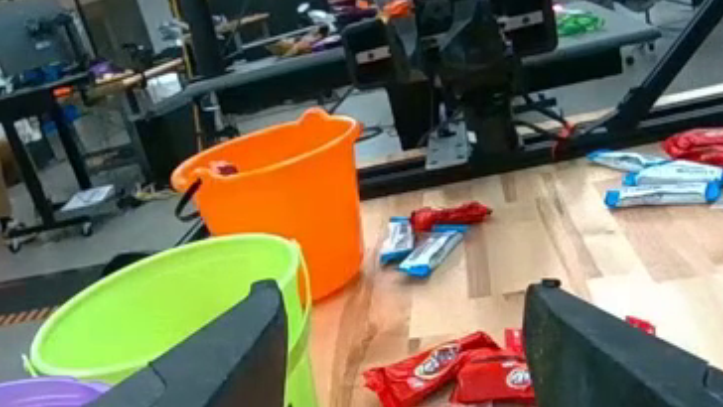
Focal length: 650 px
(1) To line the gripper up with the red-wrapped candy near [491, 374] along the image's horizontal axis, should it move left or right?
A. left B. right
Solution: B.
(2) Toward the red-wrapped candy: must the orange bucket near [289, 195] shift left or right in the frame?
A. right B. left
Solution: A.
(3) To put the orange bucket near [289, 195] at the red-wrapped candy, which way in the frame must it move? Choose up or down.
A. down B. up
Solution: A.
